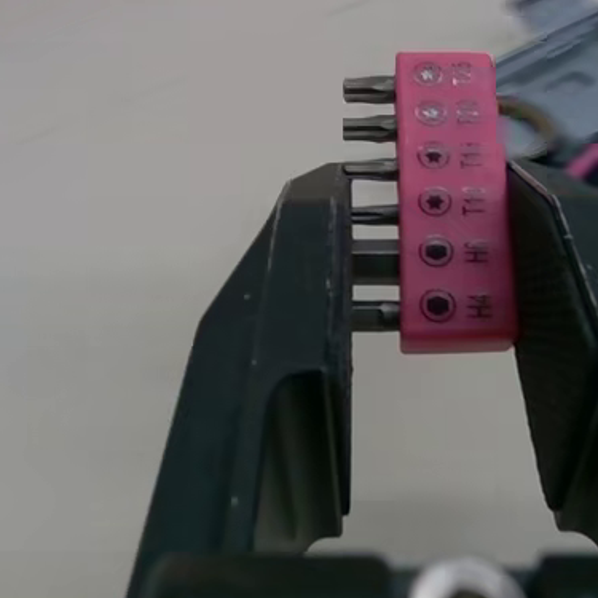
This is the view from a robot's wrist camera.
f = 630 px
Q: Would the pink bit holder go between two walls 34 millimeters apart?
1: Yes 2: No
A: 1: Yes
Q: Find the depth of the pink bit holder.
1: 56 millimeters 2: 86 millimeters
A: 2: 86 millimeters
